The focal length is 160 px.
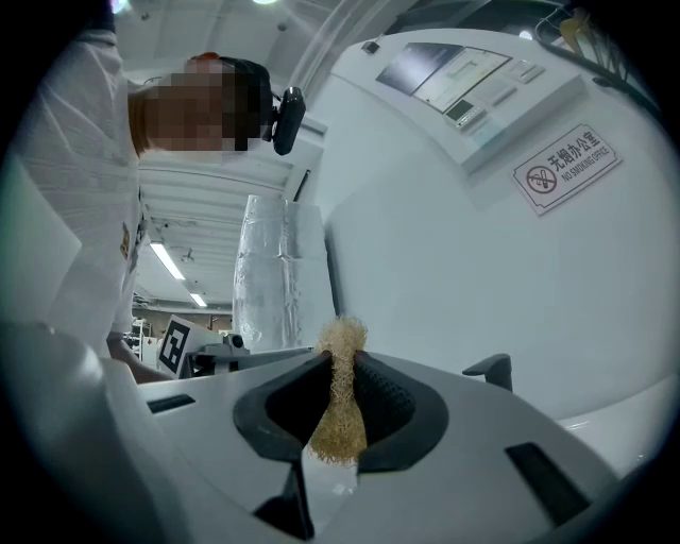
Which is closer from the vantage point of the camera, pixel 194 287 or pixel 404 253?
pixel 404 253

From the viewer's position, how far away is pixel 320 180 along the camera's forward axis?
1.060 metres

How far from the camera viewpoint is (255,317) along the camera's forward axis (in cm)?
45.0

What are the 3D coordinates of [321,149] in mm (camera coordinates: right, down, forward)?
(-176, -993, 1099)

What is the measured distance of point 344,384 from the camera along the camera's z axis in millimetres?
95

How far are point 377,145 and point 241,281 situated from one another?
76.2cm

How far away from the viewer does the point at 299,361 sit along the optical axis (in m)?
0.089

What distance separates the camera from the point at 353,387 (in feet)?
0.312

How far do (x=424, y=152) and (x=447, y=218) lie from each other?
0.793 ft

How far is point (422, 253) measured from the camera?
0.398 meters

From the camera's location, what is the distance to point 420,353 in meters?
0.361

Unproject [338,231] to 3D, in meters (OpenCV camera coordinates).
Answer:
(-0.024, -0.201, 0.762)

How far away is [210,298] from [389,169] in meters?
4.835

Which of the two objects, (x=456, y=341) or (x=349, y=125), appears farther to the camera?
(x=349, y=125)

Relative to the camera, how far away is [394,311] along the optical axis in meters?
0.447

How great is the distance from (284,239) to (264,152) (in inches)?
41.04

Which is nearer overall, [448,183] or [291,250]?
[448,183]

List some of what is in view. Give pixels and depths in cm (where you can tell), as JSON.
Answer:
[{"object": "white wall", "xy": [425, 266], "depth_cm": 38.8}, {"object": "no-smoking sign", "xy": [565, 171]}]
